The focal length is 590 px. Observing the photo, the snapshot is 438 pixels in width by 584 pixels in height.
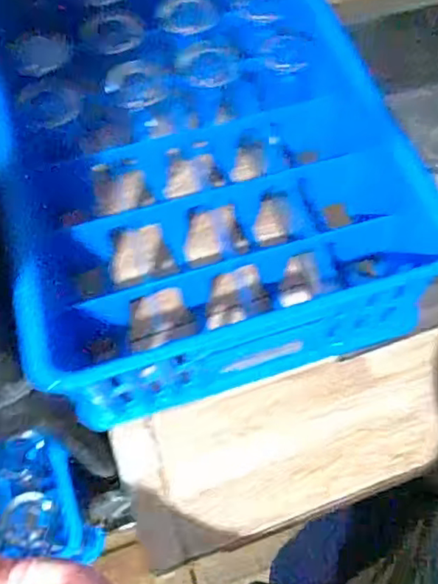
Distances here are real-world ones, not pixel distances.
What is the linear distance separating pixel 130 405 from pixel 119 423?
0.021 m

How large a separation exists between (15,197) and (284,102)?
0.289 meters

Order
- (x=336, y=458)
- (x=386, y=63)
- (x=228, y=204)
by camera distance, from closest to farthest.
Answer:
(x=336, y=458)
(x=228, y=204)
(x=386, y=63)

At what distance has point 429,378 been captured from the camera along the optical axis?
1.797 ft

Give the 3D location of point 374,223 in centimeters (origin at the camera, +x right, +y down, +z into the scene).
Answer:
(14.4, -6.3, 53.5)

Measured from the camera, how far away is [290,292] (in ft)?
1.947

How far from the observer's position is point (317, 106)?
59.8 cm

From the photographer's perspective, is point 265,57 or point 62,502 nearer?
point 265,57

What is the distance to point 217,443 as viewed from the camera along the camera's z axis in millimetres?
530

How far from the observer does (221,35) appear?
589mm

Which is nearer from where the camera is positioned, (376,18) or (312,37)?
(312,37)

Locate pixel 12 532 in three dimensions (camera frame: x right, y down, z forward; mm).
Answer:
(-238, 277, 713)

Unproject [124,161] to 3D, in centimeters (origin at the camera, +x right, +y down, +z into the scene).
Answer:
(-9.6, -13.5, 61.1)

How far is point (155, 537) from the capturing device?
0.516m

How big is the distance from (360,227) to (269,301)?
12.0cm

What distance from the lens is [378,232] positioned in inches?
21.29

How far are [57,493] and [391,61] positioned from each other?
753 mm

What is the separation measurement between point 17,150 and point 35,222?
73 mm

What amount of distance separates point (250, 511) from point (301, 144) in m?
0.372

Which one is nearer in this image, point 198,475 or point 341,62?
point 198,475

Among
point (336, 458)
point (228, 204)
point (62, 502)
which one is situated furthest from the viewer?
point (62, 502)

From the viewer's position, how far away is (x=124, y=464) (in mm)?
526

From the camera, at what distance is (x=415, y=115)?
877 millimetres
